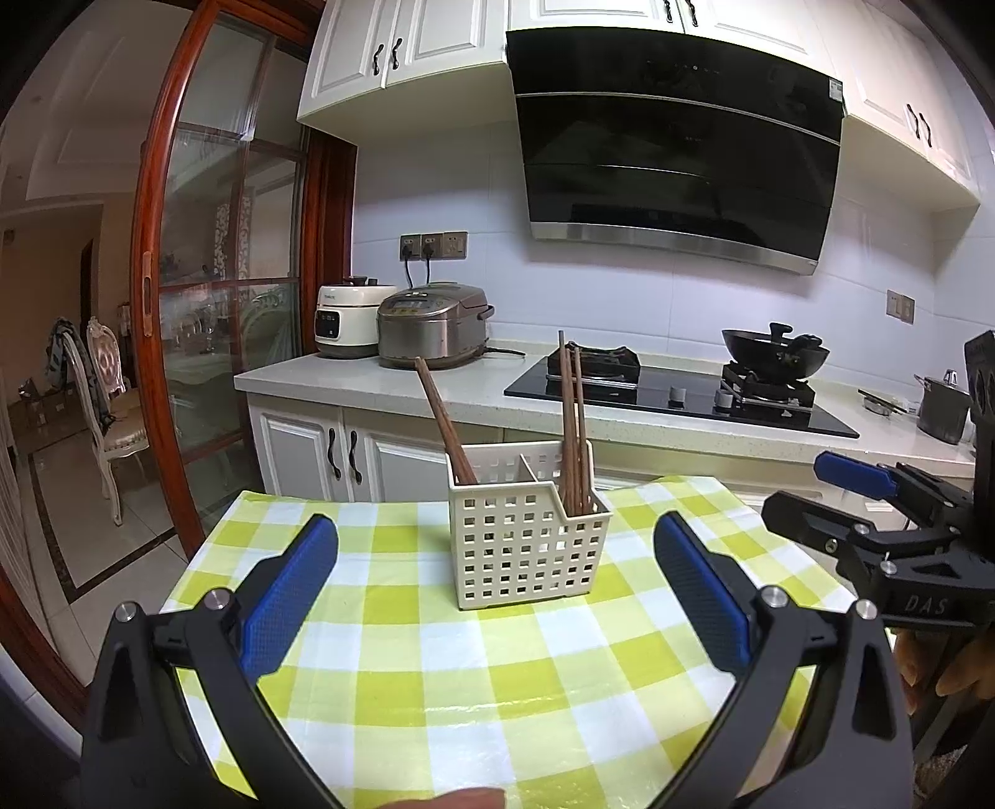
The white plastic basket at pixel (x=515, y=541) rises 14.7 cm from the table.
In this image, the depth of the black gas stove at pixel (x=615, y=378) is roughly 84.5 cm.
